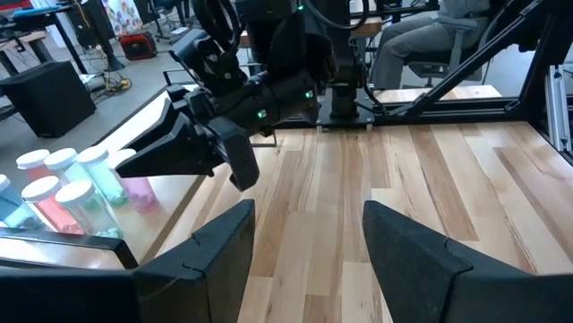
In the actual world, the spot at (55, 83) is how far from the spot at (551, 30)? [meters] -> 3.607 m
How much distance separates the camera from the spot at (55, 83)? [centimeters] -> 279.2 cm
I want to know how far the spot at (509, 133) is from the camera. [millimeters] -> 547 mm
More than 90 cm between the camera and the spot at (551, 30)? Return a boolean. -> False
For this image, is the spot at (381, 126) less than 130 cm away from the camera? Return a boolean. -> True
